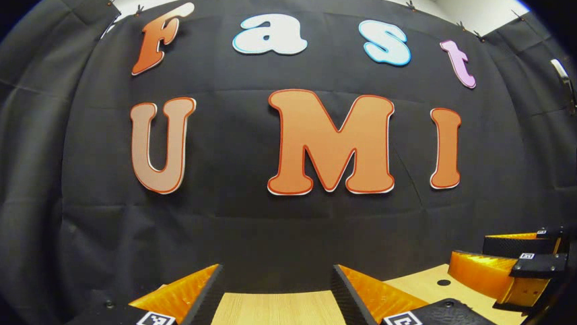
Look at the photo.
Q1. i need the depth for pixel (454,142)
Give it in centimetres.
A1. About 58.9cm

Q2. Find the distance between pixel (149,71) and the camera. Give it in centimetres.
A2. About 58.4cm

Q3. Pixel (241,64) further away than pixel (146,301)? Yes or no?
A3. Yes

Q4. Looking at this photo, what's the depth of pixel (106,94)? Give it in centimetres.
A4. About 54.2cm

